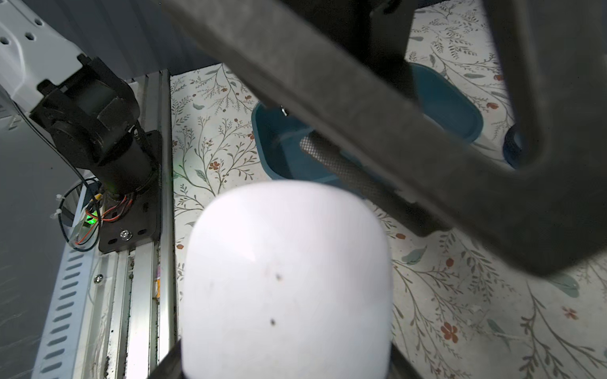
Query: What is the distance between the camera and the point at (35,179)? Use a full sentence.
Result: The photo places the point at (35,179) at a depth of 385mm.
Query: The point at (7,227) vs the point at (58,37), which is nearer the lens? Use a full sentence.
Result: Weighing the point at (7,227) against the point at (58,37) for camera distance, the nearer is the point at (58,37).
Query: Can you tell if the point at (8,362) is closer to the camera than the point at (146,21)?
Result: yep
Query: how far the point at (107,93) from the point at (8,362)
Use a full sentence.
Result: A string stretched from the point at (107,93) to the point at (8,362) would measure 266mm.
